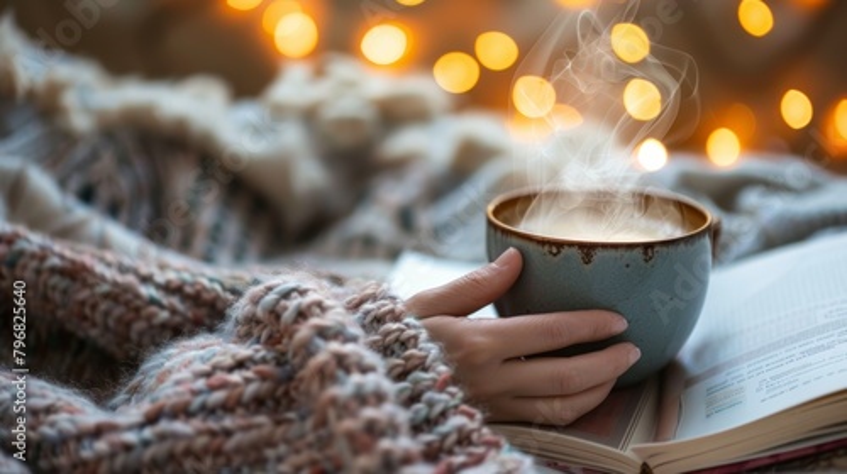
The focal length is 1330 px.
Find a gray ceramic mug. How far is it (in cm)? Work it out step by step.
Location: (608, 263)
Edges: (487, 225), (705, 293)
Apparent size = √((705 − 487)² + (293 − 225)²) = 228 px
Actual size ≈ 11.0 cm
Distance = focal length × actual size ÷ apparent size = 1330 × 11.0 ÷ 228 = 64.2 cm
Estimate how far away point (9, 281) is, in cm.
68.2
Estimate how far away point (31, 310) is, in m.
0.689
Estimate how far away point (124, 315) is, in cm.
67.7
